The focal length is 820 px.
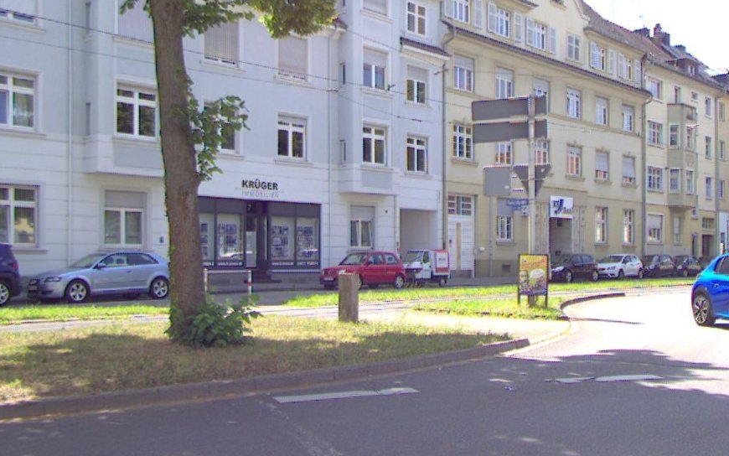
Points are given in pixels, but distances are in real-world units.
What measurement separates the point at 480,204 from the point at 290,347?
115 feet

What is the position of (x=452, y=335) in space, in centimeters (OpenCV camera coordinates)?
(119, 139, 1103)

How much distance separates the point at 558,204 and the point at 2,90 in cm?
3250

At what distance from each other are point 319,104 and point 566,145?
817 inches

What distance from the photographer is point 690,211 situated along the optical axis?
209 ft

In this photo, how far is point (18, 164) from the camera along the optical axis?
25.9 meters

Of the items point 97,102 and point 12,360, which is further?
point 97,102

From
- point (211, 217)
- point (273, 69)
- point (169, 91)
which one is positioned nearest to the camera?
point (169, 91)

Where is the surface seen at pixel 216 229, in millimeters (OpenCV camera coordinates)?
(-5624, 48, 31749)

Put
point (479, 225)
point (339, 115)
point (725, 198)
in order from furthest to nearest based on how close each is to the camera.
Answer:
point (725, 198), point (479, 225), point (339, 115)

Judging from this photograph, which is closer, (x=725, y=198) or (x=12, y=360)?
(x=12, y=360)

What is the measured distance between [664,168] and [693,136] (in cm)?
637

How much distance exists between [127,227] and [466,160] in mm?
19395

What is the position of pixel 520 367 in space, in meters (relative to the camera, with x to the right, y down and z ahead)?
(1.75, 1.50, 9.14)

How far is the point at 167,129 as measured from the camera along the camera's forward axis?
11.0 metres

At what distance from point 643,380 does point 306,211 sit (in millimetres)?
27298

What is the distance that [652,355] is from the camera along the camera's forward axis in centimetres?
1035

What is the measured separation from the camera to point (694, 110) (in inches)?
2529

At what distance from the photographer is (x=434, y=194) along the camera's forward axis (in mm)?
40687

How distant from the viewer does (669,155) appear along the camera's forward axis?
59.9 metres

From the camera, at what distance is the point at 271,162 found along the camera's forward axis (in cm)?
3328

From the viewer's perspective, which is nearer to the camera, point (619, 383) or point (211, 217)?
point (619, 383)

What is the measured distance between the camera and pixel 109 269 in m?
23.4
